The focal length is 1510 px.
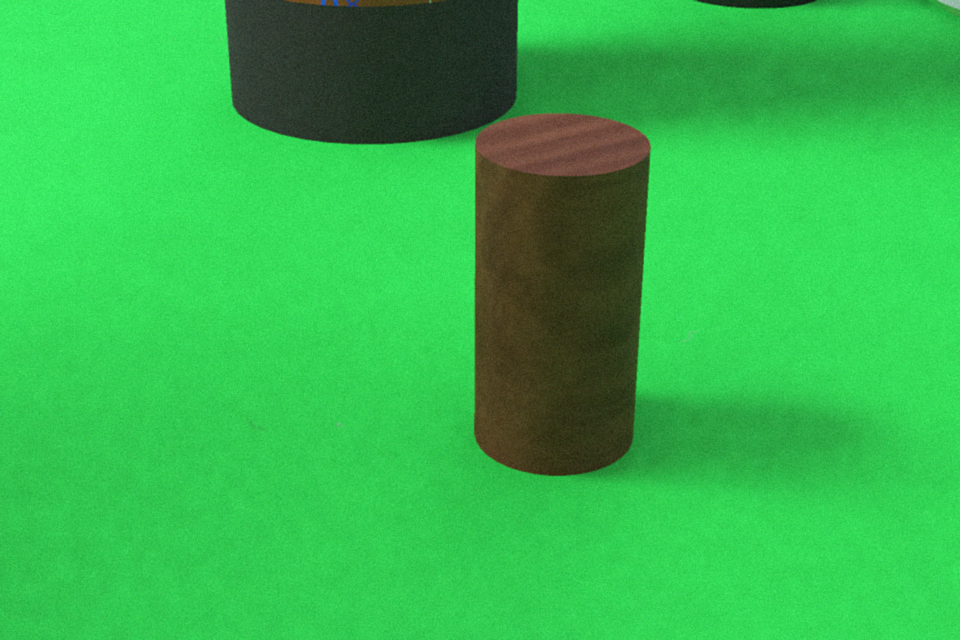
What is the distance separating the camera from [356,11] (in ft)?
1.352

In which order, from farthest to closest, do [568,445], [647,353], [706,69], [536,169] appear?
[706,69]
[647,353]
[568,445]
[536,169]

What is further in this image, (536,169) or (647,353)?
(647,353)

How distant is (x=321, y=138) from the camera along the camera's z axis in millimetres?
431

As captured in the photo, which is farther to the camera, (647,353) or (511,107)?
(511,107)

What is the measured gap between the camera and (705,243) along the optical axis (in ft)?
1.218

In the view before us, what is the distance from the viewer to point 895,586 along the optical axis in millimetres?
250

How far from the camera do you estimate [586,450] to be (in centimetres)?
27.8

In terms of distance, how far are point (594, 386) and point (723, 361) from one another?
0.056 metres

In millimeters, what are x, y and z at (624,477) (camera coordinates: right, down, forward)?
(27, 29, 279)

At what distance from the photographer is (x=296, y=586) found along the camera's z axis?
0.250 m

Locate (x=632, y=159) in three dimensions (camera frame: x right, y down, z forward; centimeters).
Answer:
(2.6, -2.7, 25.9)

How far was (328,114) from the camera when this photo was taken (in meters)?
0.427

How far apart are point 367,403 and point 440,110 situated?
0.493ft

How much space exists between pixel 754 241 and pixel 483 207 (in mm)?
128

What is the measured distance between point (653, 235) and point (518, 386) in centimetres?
11.4

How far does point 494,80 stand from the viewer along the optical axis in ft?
1.449

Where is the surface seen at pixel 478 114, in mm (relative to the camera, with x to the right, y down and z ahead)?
(0, -60, 440)

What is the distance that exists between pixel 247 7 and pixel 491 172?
19.3cm

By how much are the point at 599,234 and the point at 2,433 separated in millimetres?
123

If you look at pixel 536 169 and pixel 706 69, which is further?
pixel 706 69

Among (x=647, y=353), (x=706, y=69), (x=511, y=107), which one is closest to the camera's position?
(x=647, y=353)

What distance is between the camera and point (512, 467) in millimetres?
281
